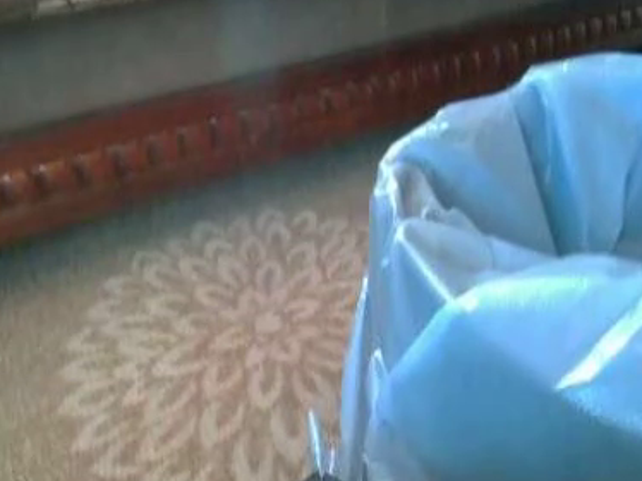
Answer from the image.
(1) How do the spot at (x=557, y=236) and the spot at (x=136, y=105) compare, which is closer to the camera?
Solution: The spot at (x=557, y=236)
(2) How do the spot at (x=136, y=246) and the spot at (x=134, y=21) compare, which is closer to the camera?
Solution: The spot at (x=134, y=21)
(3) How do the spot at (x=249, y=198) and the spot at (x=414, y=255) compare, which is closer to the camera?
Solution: The spot at (x=414, y=255)
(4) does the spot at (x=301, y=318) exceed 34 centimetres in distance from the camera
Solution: Yes
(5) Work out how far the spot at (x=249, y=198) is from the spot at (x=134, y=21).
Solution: 28.1 centimetres
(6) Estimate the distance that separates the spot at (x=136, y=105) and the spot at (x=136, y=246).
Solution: 16.8 centimetres
